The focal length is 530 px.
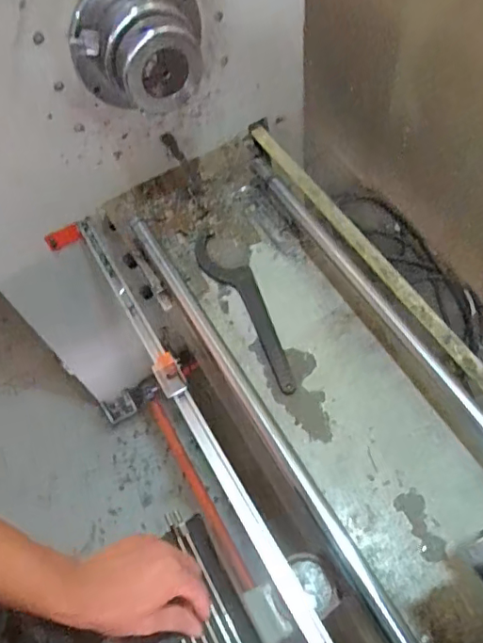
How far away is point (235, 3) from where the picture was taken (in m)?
0.781

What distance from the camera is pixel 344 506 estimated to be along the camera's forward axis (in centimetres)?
65.2

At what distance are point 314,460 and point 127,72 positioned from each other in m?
0.556

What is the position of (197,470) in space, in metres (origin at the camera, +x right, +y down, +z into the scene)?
(-0.112, 0.379, 1.327)

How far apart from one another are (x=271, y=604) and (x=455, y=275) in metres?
1.181

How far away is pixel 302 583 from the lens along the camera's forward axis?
0.657 m

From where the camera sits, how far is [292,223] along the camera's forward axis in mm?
859

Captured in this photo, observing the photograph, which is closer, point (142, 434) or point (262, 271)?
point (262, 271)

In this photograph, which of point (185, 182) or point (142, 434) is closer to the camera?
point (185, 182)

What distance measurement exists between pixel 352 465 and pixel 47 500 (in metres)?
0.978

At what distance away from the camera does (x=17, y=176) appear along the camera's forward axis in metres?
0.860

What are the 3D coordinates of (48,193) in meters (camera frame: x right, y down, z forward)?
(-0.320, -0.211, 0.890)

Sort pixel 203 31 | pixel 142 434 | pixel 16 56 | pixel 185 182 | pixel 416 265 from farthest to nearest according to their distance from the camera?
1. pixel 416 265
2. pixel 142 434
3. pixel 185 182
4. pixel 203 31
5. pixel 16 56

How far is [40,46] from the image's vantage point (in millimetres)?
687

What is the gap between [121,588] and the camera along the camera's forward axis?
17.97 inches

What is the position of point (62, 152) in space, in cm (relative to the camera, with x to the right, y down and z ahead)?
(-27.6, -25.9, 83.4)

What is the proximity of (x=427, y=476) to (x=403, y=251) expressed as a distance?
1065 millimetres

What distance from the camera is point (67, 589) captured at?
1.435 feet

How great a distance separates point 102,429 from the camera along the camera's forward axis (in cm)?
140.1

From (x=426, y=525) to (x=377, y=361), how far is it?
0.230 metres

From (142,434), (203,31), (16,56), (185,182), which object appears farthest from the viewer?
(142,434)

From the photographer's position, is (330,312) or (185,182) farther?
(185,182)

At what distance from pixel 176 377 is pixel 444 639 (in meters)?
0.455
